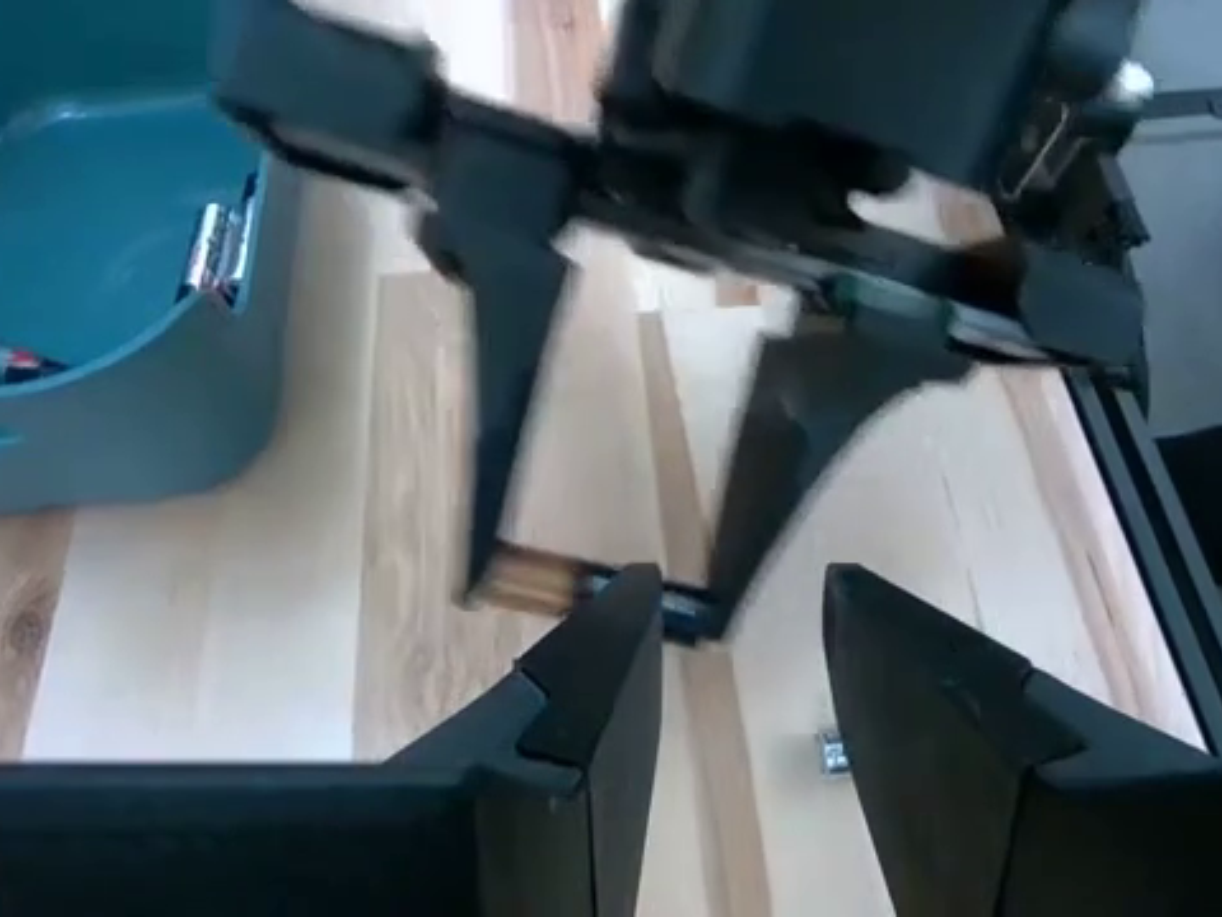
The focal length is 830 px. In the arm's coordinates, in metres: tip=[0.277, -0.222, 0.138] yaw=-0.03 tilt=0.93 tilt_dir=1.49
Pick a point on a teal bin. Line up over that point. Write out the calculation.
Teal bin: at (70, 217)
Spot straight below the gripper: (669, 807)
Offset right in the picture ~ -0.222 m
Offset up in the picture ~ 0.195 m
Picture right, in the arm's axes = (cos(yaw), sin(yaw)) = (cos(-0.03), sin(-0.03)) = (1.000, -0.030)
Picture up, in the arm's axes = (-sin(yaw), cos(yaw)) = (0.030, 1.000)
Move = offset right * picture right + offset up * picture up = -0.222 * (1.000, -0.030) + 0.195 * (0.030, 1.000) = (-0.216, 0.202) m
New position = tip + move = (0.277, -0.222) + (-0.216, 0.202) = (0.061, -0.020) m
Length of the move = sqrt((-0.216)**2 + 0.202**2) = 0.296 m
Lined up before moving (within 0.02 m)? 0.296 >= 0.02, so no
